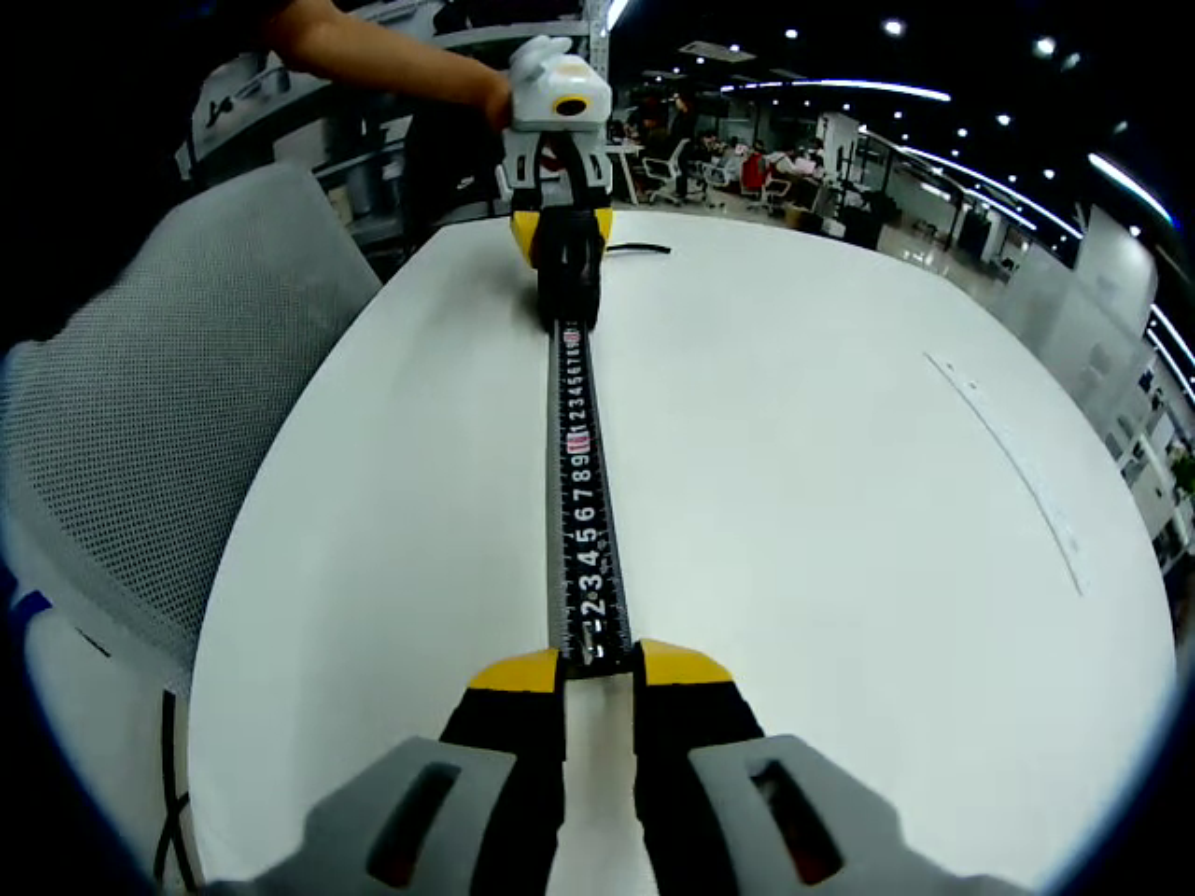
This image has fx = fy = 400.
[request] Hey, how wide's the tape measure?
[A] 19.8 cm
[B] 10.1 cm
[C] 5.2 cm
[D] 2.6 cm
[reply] D
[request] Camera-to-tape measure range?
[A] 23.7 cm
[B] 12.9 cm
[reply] B
